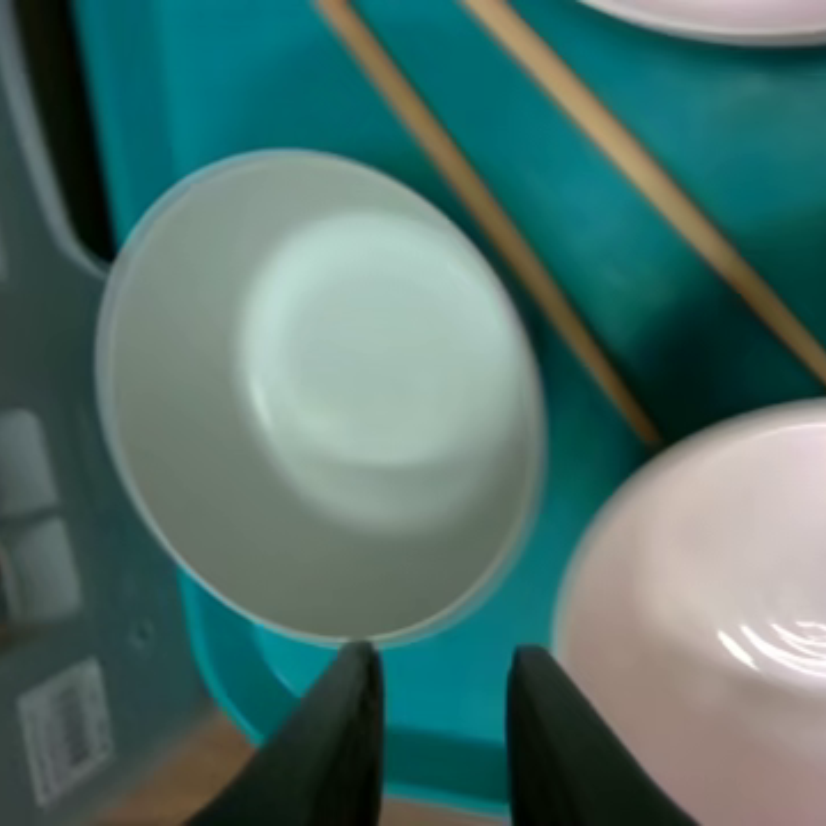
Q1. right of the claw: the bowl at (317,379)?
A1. no

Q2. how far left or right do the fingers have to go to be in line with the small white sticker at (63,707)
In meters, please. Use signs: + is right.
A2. -0.107

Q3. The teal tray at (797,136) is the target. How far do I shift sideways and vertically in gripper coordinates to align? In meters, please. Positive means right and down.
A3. (0.081, -0.058)

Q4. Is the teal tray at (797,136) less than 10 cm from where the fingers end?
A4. no

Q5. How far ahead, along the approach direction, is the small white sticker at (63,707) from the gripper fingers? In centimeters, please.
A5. 8.2

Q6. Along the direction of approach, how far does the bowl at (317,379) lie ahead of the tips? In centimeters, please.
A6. 13.6

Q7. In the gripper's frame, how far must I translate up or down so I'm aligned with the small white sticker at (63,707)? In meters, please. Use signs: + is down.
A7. 0.092

